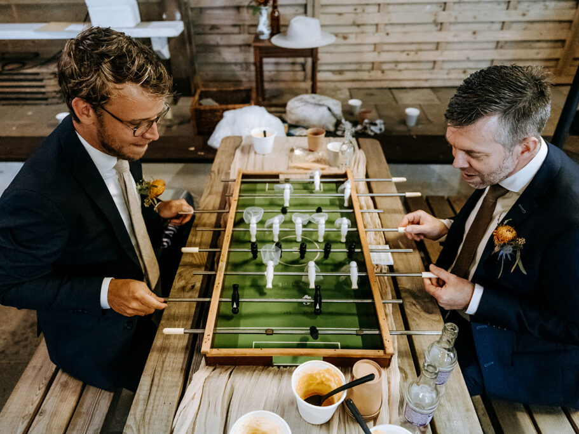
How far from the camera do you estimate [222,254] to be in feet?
6.83

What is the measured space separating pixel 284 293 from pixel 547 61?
6.14 meters

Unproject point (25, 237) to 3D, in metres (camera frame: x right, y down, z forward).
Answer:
(-1.13, 0.09, 1.74)

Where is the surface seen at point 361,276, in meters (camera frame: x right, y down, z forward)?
(0.36, 0.29, 2.05)

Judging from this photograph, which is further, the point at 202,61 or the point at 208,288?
the point at 202,61

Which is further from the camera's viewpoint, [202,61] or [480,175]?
[202,61]

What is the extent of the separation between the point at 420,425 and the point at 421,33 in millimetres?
5615

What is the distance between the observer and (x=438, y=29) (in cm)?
579

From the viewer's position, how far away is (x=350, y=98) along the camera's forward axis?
585 cm

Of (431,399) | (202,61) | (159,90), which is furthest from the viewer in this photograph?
(202,61)

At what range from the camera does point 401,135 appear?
4.47 meters

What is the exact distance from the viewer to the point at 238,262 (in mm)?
2140

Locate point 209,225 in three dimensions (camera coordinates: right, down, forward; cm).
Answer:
(-48, 5, 247)

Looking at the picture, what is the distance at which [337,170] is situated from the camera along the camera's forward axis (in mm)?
2799

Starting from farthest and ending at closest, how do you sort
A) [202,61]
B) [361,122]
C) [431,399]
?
[202,61]
[361,122]
[431,399]

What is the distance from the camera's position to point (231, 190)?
2.77 metres

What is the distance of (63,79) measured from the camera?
1790 millimetres

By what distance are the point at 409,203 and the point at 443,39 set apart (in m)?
3.36

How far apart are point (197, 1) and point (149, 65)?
429cm

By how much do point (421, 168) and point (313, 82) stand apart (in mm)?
1870

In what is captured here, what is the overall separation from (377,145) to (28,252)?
8.20 feet

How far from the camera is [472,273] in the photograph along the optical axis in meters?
2.20
